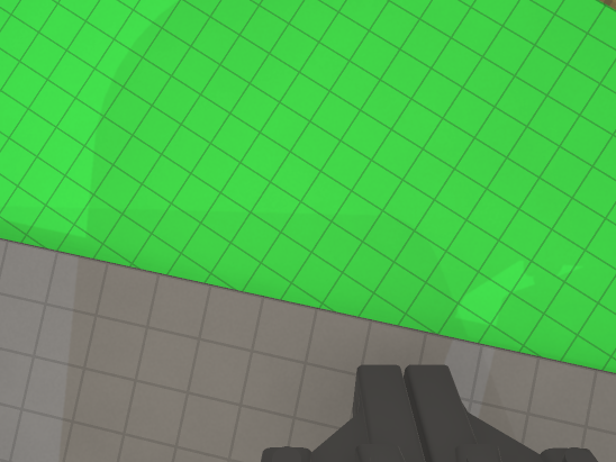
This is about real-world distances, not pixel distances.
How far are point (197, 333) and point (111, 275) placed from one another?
23mm

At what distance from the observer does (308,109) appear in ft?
0.342

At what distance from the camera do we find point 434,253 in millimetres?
104

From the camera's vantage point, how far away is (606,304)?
0.104m

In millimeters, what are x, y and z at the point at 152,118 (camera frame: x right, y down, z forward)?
(-37, -26, 104)

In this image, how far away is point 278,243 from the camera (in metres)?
0.104

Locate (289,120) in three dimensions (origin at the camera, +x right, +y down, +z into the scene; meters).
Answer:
(-0.004, -0.025, 0.104)

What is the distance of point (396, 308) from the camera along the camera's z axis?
0.104 metres

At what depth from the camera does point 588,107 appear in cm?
10.4

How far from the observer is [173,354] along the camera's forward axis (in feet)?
0.334

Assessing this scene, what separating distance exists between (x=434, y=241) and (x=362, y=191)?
0.77 inches

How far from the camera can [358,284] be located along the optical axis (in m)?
0.104

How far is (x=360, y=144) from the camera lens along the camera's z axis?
104mm

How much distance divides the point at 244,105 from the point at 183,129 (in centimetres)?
1.5

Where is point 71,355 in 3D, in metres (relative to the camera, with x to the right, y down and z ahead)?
(-0.054, 0.028, 0.102)
